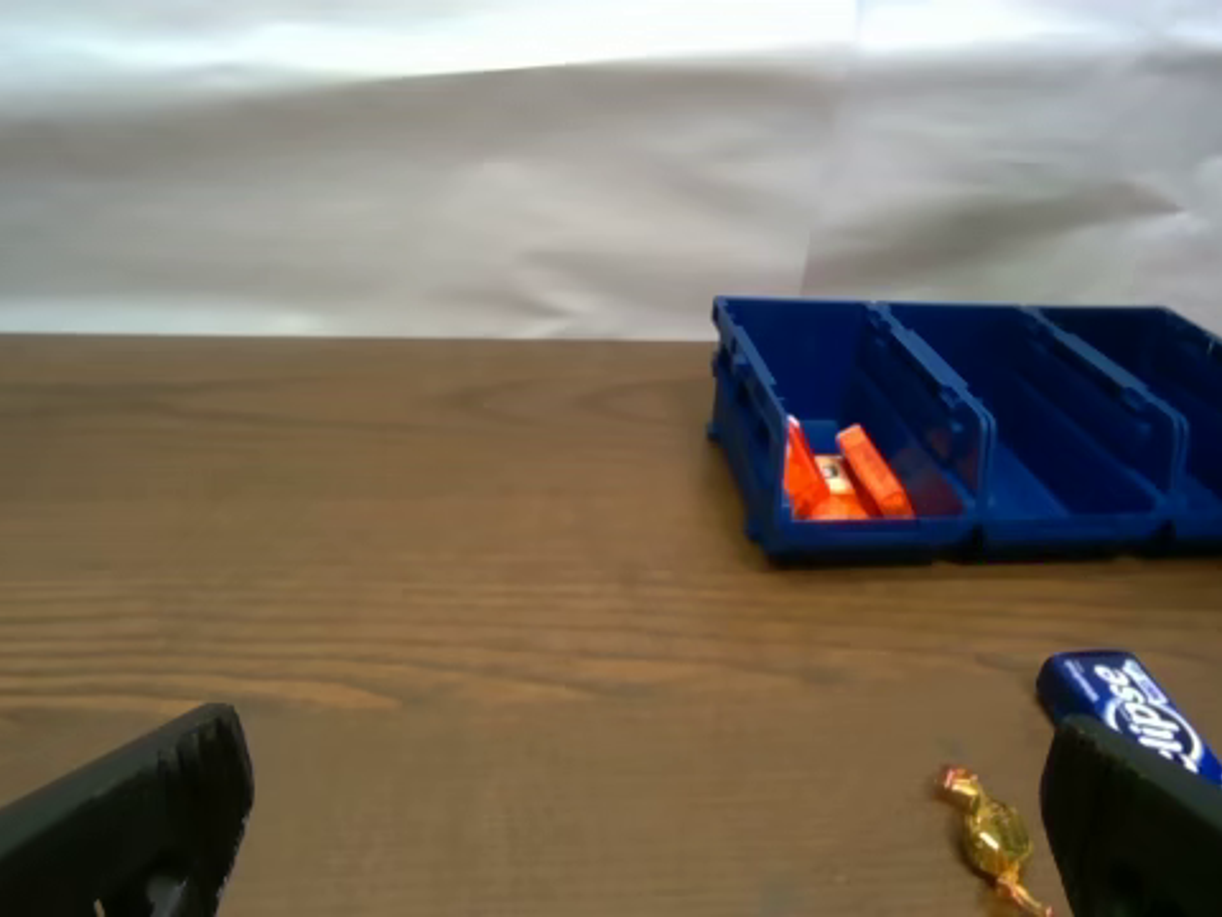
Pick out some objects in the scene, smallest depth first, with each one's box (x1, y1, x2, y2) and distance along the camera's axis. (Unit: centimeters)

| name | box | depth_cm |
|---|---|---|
| gold wrapped candy | [939, 767, 1054, 917] | 27.0 |
| orange wrapped candy | [838, 425, 914, 520] | 42.4 |

